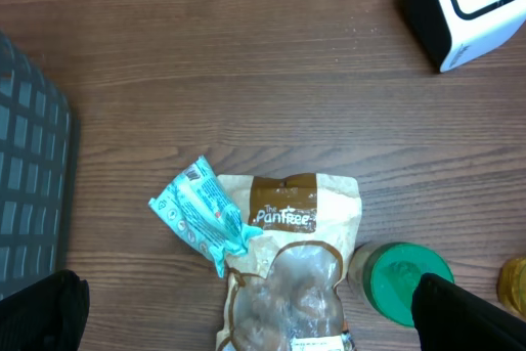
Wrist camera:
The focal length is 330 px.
**Question:** To tow the ribbed green lid closer to the centre of the photo, which side of it should the rope be tied to, left or right?
**Answer:** left

**Question:** Which side edge of the image is the snack pouch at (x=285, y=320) not nearer to than the ribbed green lid, right or left?
**Answer:** right

**Question:** To stop the snack pouch from being pushed sideways into the mint-green packet at (x=193, y=207), which side of the snack pouch should a stopper go on, right or left, as the camera sees it?
**Answer:** left

